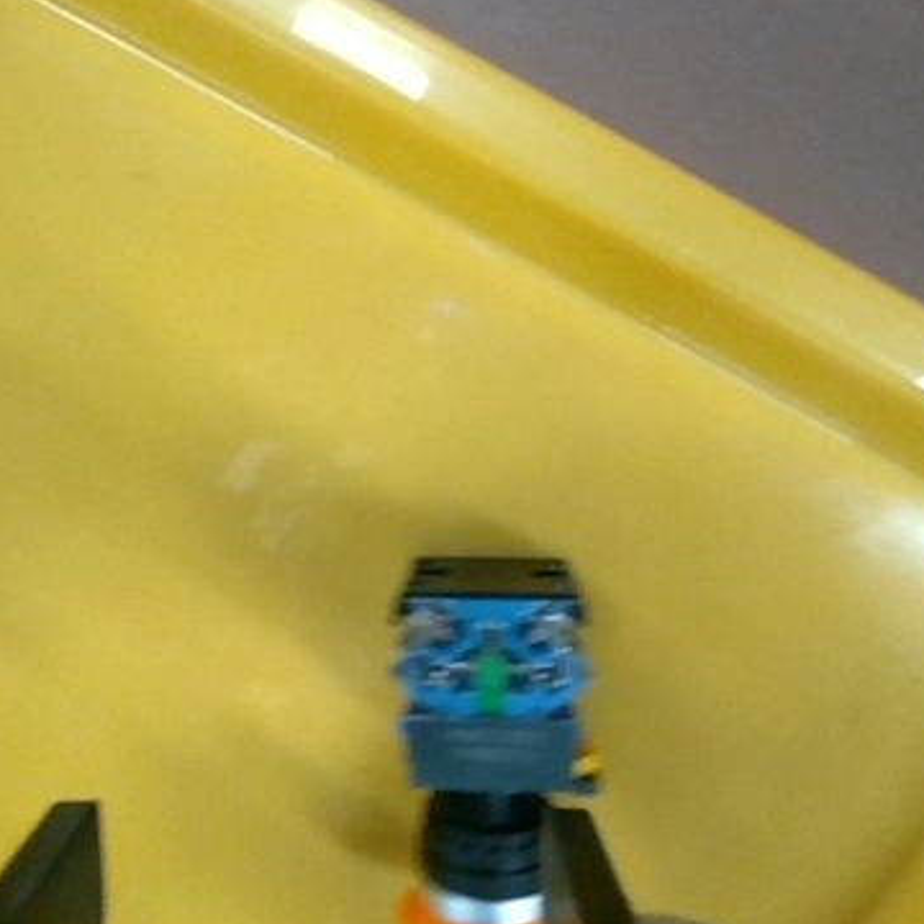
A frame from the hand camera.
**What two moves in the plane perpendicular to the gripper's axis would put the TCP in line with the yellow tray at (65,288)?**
Left 2.2 inches, then up 3.7 inches.

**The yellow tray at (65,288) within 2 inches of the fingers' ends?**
No.

